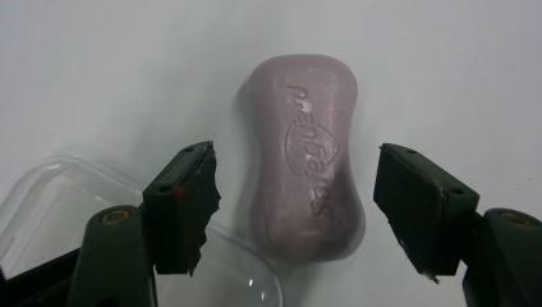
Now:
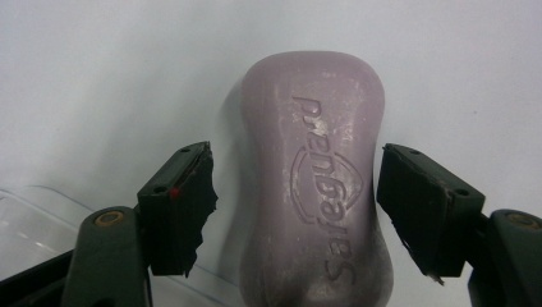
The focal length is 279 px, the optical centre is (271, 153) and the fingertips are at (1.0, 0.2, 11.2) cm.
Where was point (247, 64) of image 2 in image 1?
[254, 64]
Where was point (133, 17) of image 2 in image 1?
[165, 30]
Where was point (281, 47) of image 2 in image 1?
[279, 52]
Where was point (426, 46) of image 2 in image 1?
[394, 51]
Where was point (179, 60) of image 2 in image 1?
[201, 62]
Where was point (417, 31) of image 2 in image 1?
[387, 39]
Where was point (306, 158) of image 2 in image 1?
[296, 128]
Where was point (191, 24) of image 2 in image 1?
[210, 35]
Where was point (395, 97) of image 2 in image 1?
[368, 87]
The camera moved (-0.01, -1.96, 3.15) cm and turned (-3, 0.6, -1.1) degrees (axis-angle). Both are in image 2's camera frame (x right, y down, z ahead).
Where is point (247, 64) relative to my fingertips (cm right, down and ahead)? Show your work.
Same point in image 1: (254, 64)
Lens distortion: small
With the camera's turn undone = (254, 64) rotated by (3, -0.6, 1.1) degrees = (253, 47)
Shift in y = 47 − 64 = -17 px
Pixels from centre = 47 − 153 = -106 px
Depth = (focal length × move down − pixels from centre × move ahead) / shift = (279 × (-1.96) − (-106) × 3.15) / (-17) = (-546.84 − (-333.9)) / (-17) = -212.94 / (-17) = 12.5 cm
Right of the camera = (x − centre x) × depth / focal length = (247 − 271) × 12.5 / 279 = -1.1 cm
Down from the camera = (y − centre y) × depth / focal length = (64 − 153) × 12.5 / 279 = -4.0 cm
Offset = (right, down, depth) − fingertips = (-1.1, -4.0, 12.5) − (1.0, 0.2, 11.2) = (-2.1, -4.2, 1.3) cm
If I closed now, would that point be between the fingertips? no
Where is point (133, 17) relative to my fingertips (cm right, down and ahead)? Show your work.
Same point in image 1: (165, 30)
Lens distortion: small
With the camera's turn undone = (165, 30) rotated by (3, -0.6, 1.1) degrees = (162, 9)
Shift in x = 162 − 133 = 29 px
Pixels from centre = 162 − 271 = -109 px
Depth = (focal length × move right − pixels from centre × move ahead) / shift = (279 × (-0.01) − (-109) × 3.15) / 29 = (-2.79 − (-343.35)) / 29 = 340.56 / 29 = 11.7 cm
Right of the camera = (x − centre x) × depth / focal length = (133 − 271) × 11.7 / 279 = -5.8 cm
Down from the camera = (y − centre y) × depth / focal length = (17 − 153) × 11.7 / 279 = -5.7 cm
Offset = (right, down, depth) − fingertips = (-5.8, -5.7, 11.7) − (1.0, 0.2, 11.2) = (-6.8, -5.9, 0.5) cm
If I closed now, would that point be between the fingertips? no
